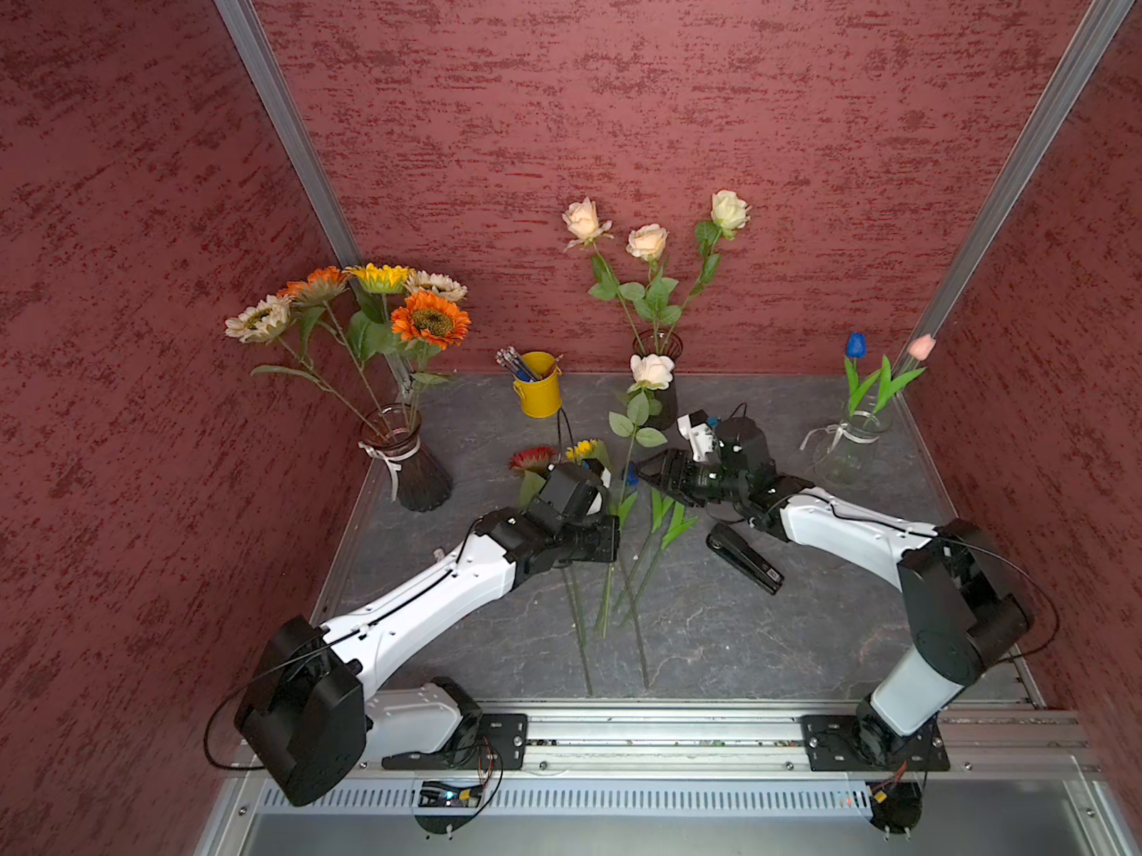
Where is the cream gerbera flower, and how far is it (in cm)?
(420, 280), 79.8 cm
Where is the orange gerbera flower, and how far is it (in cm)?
(323, 284), 74.6 cm
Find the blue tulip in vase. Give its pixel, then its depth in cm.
(856, 342), 88.2 cm
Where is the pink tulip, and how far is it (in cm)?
(891, 382), 92.0 cm
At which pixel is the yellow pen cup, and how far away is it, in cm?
(542, 398), 110.8 cm
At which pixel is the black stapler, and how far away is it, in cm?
(722, 539), 91.9 cm
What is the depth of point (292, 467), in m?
0.862
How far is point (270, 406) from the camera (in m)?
0.808
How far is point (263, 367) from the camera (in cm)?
75.4
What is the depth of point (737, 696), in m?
0.803
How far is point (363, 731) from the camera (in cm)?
43.9
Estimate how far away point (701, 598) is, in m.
0.898
